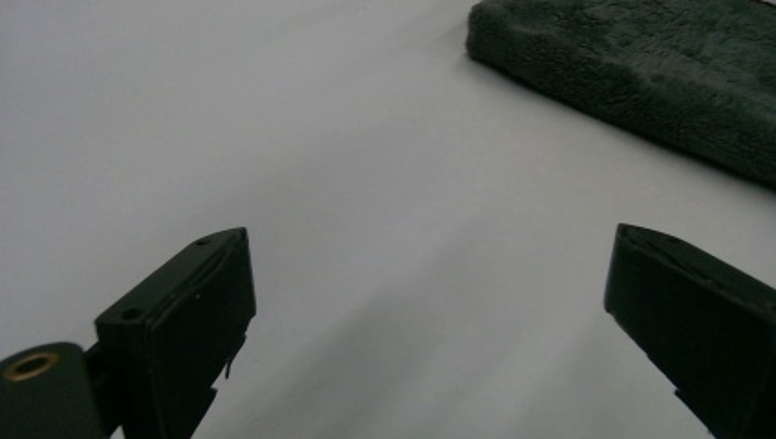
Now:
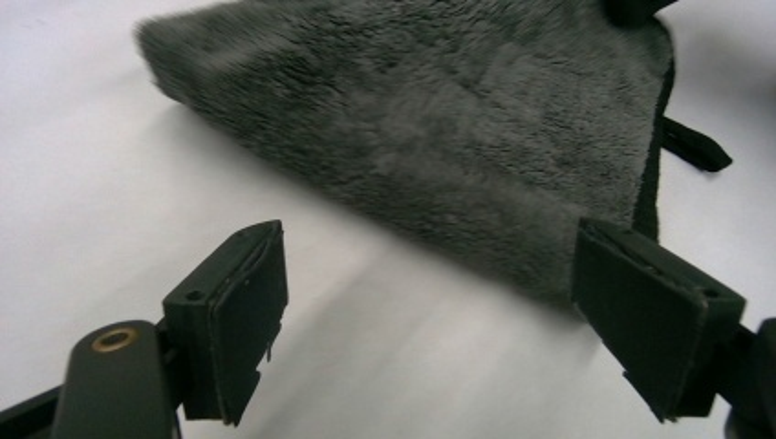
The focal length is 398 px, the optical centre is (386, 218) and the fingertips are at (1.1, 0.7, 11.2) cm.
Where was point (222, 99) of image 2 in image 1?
[527, 51]
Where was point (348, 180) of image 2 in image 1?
[615, 102]
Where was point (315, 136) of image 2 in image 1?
[592, 73]
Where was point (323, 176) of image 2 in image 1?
[597, 99]
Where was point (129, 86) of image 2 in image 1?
[432, 48]
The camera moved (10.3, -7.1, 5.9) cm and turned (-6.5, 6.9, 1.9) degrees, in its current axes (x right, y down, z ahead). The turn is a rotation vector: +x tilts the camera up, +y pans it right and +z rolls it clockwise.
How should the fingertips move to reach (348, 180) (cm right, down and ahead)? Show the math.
In image 1: (615, 102)
Lens distortion: small
Without the rotation = (615, 102) rotated by (6.5, -6.9, -1.9) degrees = (558, 53)
Disparity in x = 558 - 348 = 210 px
Pixels from centre = 558 - 386 = 172 px
Depth = (focal length * move right - pixels from centre * move ahead) / disparity = (398 * 10.3 - 172 * 5.9) / 210 = (4099.4 - 1014.8) / 210 = 3084.6 / 210 = 14.7 cm
Right of the camera = (x - centre x) * depth / focal length = (348 - 386) * 14.7 / 398 = -1.4 cm
Down from the camera = (y - centre y) * depth / focal length = (180 - 218) * 14.7 / 398 = -1.4 cm
From the fingertips = (right, down, depth) - fingertips = (-1.4, -1.4, 14.7) - (1.1, 0.7, 11.2) = (-2.5, -2.1, 3.5) cm
Is that point where the fingertips would close? no
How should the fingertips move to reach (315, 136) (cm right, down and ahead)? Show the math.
In image 1: (592, 73)
Lens distortion: small
Without the rotation = (592, 73) rotated by (6.5, -6.9, -1.9) degrees = (537, 23)
Disparity in x = 537 - 315 = 222 px
Pixels from centre = 537 - 386 = 151 px
Depth = (focal length * move right - pixels from centre * move ahead) / disparity = (398 * 10.3 - 151 * 5.9) / 222 = (4099.4 - 890.9) / 222 = 3208.5 / 222 = 14.5 cm
Right of the camera = (x - centre x) * depth / focal length = (315 - 386) * 14.5 / 398 = -2.6 cm
Down from the camera = (y - centre y) * depth / focal length = (136 - 218) * 14.5 / 398 = -3.0 cm
From the fingertips = (right, down, depth) - fingertips = (-2.6, -3.0, 14.5) - (1.1, 0.7, 11.2) = (-3.7, -3.7, 3.3) cm
Is that point where the fingertips would close? no
